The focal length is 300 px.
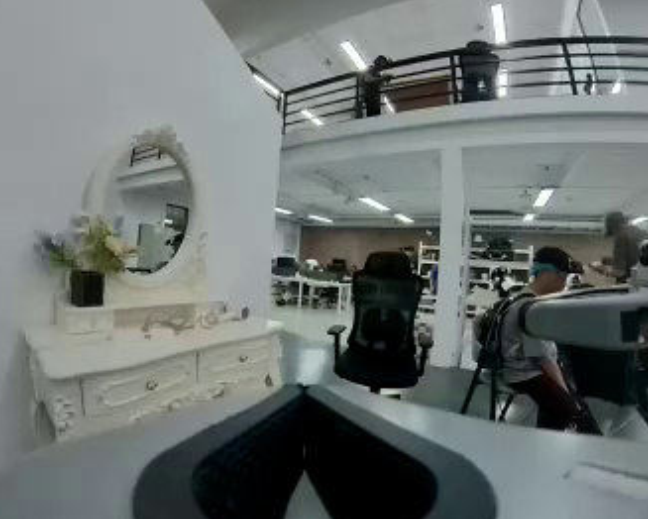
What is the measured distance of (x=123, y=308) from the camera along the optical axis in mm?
1010

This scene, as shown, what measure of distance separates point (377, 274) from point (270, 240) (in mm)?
829

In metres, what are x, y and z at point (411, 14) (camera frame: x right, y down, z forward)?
(1.460, -3.878, 3.842)

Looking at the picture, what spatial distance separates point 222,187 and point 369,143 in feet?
8.709

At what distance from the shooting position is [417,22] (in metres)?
3.958

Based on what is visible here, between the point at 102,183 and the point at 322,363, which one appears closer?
the point at 102,183

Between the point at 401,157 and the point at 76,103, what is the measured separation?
138.56 inches

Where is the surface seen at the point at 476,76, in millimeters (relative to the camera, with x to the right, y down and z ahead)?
(1962, -2276, 3184)

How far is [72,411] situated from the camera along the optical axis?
24.03 inches

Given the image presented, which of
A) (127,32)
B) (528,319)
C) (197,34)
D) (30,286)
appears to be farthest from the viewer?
(197,34)

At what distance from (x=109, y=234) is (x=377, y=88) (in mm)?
4019

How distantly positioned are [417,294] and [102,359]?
1.907 meters

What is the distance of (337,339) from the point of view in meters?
2.019

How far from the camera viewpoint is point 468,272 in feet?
10.358

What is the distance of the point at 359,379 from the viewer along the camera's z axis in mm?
1746

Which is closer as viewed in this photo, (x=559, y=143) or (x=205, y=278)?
(x=205, y=278)

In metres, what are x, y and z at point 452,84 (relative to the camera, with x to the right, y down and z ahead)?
(1.654, -2.181, 3.273)

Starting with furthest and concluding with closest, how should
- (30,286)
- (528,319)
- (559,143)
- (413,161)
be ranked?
(413,161)
(559,143)
(30,286)
(528,319)

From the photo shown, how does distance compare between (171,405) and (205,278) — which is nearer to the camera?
(171,405)

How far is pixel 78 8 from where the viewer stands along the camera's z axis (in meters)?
0.736

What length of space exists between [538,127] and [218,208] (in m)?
3.279

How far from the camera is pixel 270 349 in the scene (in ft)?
4.350

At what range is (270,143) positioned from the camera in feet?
6.308
